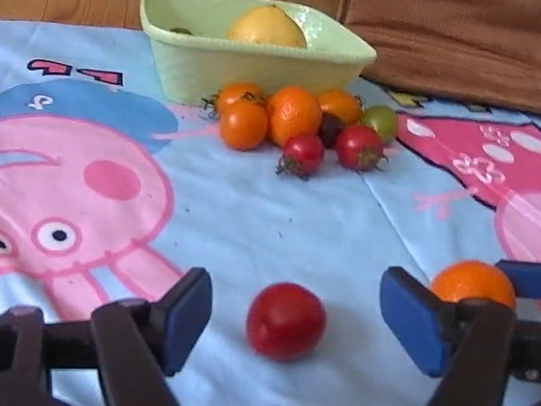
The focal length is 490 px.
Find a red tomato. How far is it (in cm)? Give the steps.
Pixel: (285, 329)
Edge pixels: (267, 358), (303, 287)
Size in pixels = sqrt((303 - 267)^2 + (358 - 287)^2) = 80 px
Physical size: about 3.0 cm
Distance = focal length * physical size / size in pixels = 490 * 3.0 / 80 = 18.4 cm
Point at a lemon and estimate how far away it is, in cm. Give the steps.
Pixel: (267, 27)
Edge pixels: (235, 22), (301, 28)
Size in pixels = sqrt((301 - 235)^2 + (28 - 22)^2) = 66 px
Physical size: about 5.2 cm
Distance = focal length * physical size / size in pixels = 490 * 5.2 / 66 = 38.6 cm
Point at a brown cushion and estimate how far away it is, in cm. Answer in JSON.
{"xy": [464, 20], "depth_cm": 60.0}
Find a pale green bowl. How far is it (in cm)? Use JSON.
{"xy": [226, 67], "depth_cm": 31.6}
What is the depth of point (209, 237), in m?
0.228
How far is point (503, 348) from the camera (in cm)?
8.0
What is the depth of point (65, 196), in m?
0.223
